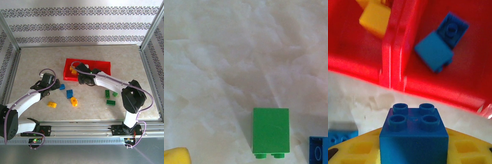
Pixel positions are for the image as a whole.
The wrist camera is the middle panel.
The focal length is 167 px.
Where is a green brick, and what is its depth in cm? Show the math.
Position in the image: (271, 130)
Endpoints: (270, 108), (270, 154)
Size in the image = 154 - 108 = 46 px
Real size: about 3.9 cm
Depth = focal length * real size / size in the image = 167 * 3.9 / 46 = 14.2 cm
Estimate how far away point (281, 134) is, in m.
0.142
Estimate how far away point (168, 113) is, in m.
0.160
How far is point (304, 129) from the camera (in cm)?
17.9
